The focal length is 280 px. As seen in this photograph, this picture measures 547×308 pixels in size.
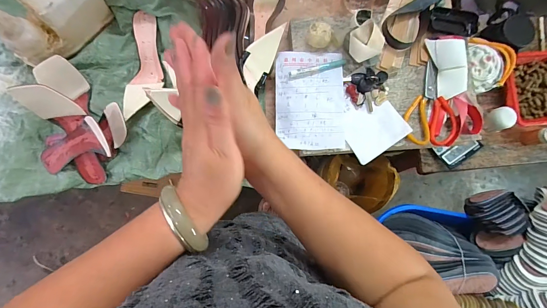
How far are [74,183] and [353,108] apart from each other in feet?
2.06

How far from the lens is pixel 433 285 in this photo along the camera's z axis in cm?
28.6

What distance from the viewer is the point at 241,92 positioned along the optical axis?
244 mm

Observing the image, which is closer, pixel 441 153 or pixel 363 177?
pixel 441 153

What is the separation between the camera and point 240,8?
54.4cm

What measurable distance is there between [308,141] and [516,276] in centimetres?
60.0

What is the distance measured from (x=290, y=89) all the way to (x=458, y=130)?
362mm

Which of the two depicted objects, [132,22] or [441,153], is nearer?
[132,22]

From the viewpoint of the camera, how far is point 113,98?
2.009ft

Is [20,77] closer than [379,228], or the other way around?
[379,228]

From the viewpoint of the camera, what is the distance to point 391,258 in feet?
0.95

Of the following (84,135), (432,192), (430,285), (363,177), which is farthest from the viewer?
(432,192)

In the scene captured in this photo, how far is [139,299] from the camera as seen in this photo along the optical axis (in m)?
0.20

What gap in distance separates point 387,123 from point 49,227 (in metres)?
1.52

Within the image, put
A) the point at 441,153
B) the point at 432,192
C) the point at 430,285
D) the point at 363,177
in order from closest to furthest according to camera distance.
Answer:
the point at 430,285 < the point at 441,153 < the point at 363,177 < the point at 432,192

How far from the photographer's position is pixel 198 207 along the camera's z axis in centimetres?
24.4

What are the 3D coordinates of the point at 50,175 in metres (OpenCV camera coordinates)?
(-0.480, 0.047, 0.600)

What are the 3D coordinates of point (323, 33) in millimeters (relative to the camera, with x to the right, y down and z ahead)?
(103, -248, 574)

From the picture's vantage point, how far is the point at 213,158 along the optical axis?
0.777ft

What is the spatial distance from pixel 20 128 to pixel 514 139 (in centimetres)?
134.8

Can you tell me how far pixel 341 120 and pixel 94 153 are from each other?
20.78 inches

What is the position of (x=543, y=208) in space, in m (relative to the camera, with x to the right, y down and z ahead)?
(0.649, 0.131, 0.672)

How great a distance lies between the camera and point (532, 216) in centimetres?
68.4
